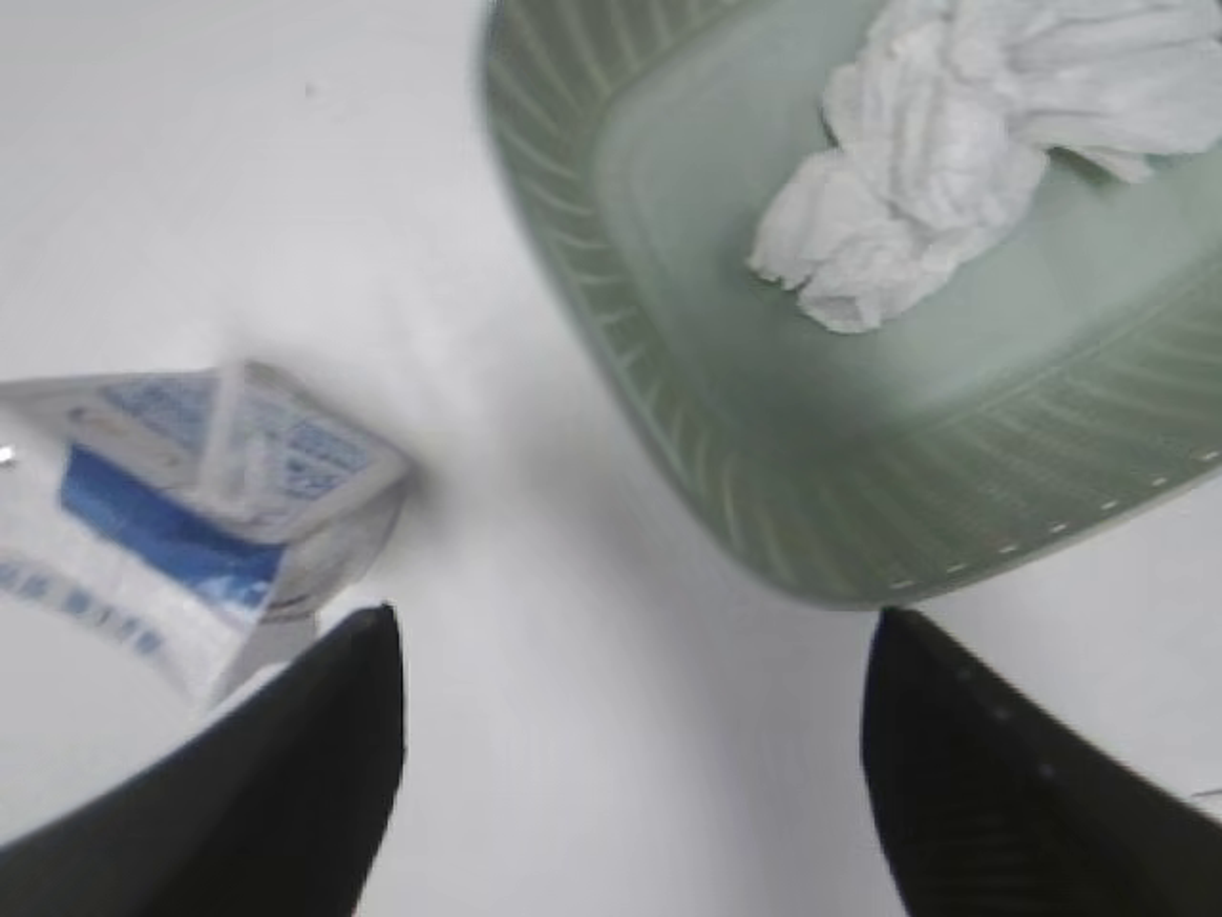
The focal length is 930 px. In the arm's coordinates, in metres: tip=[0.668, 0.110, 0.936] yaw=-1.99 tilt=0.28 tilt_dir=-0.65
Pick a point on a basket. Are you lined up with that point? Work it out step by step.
Basket: pixel (898, 480)
Going straight down, the gripper lands at: (591, 487)
Error right in the image: about 0.080 m
Error up in the image: about 0.008 m
Image right, in the arm's axes = (cos(yaw), sin(yaw)) = (cos(-1.99), sin(-1.99)) = (-0.407, -0.913)
Image up, in the arm's axes = (-sin(yaw), cos(yaw)) = (0.913, -0.407)
Move = error right * image right + error up * image up = 0.080 * (-0.407, -0.913) + 0.008 * (0.913, -0.407) = (-0.025, -0.076) m
Target = tip + move = (0.668, 0.110) + (-0.025, -0.076) = (0.643, 0.034) m
Length of the move = sqrt((-0.025)^2 + (-0.076)^2) = 0.080 m
Lined up (within 0.02 m)? 0.080 >= 0.02, so no
